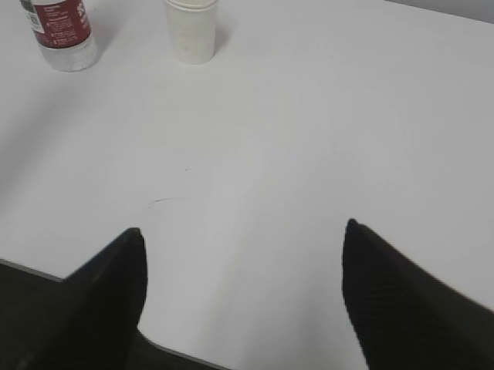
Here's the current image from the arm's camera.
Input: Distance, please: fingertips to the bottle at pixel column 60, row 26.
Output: Around 42.7 centimeters, I'd say.
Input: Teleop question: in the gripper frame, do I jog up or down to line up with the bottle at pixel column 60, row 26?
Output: It's up in the gripper's frame.
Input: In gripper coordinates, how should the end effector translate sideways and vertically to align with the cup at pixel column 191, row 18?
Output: You'd move 5.7 centimeters left and 5.1 centimeters up.
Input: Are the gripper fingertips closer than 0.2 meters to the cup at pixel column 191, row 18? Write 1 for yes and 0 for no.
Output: 0
